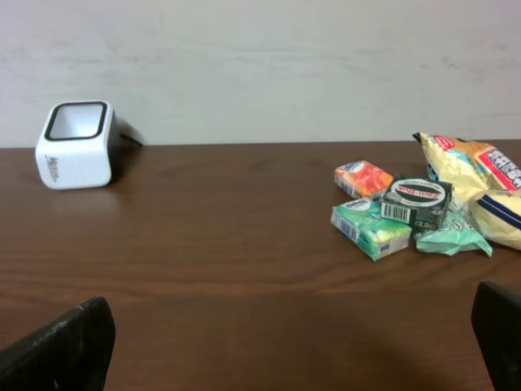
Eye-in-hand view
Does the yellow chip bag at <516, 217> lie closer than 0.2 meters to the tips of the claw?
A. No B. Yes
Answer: A
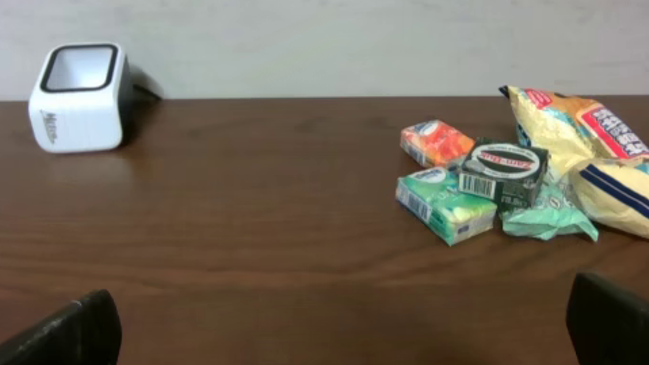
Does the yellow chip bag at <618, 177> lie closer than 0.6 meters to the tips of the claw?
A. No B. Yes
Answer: B
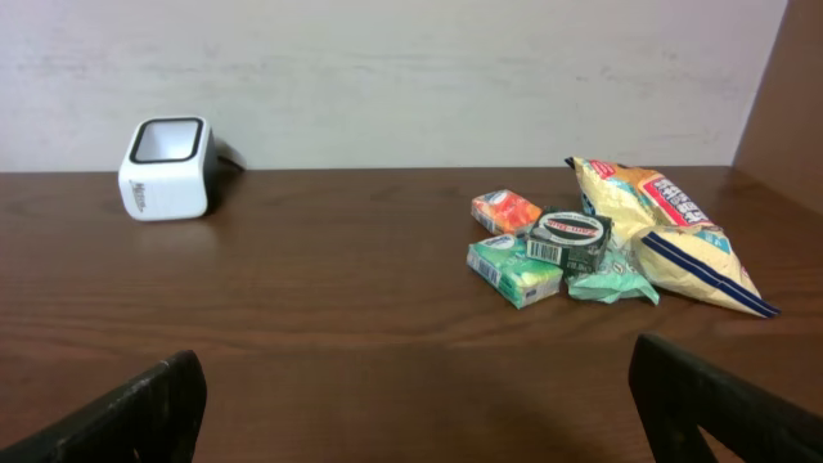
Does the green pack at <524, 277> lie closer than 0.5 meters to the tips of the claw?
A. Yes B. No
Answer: A
